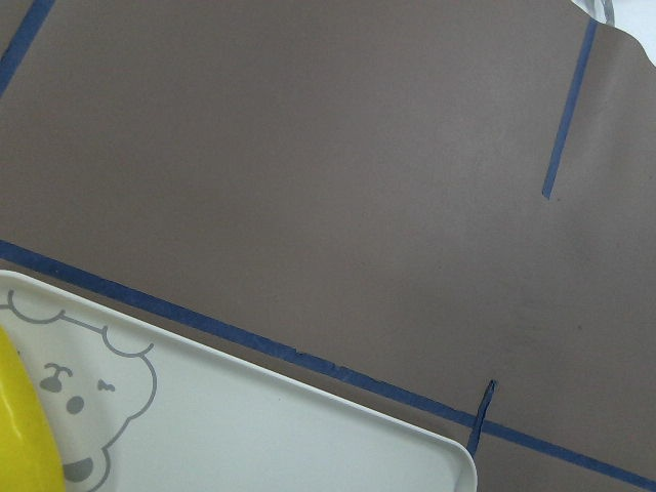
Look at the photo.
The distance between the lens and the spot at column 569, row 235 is 0.43 metres.
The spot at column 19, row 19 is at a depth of 0.29 metres.
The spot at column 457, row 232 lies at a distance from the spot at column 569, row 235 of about 0.12 metres.
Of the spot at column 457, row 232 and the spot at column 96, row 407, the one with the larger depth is the spot at column 457, row 232.
